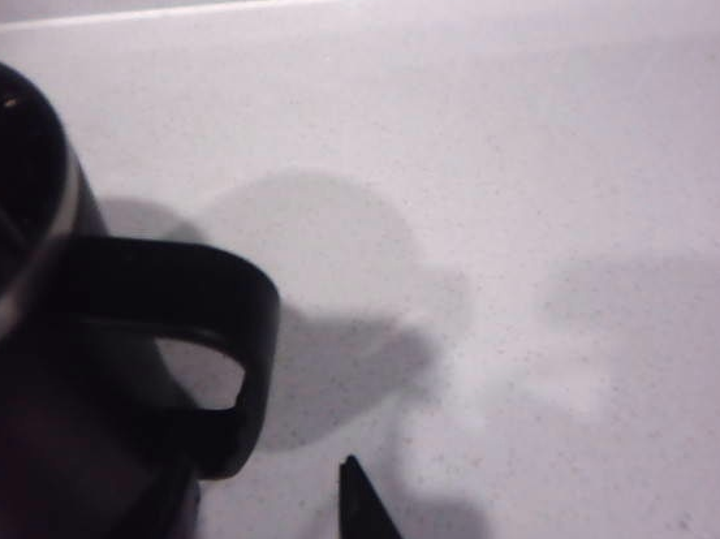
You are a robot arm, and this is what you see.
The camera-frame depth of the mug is 10.6 centimetres.
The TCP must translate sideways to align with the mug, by 3.9 centimetres left.
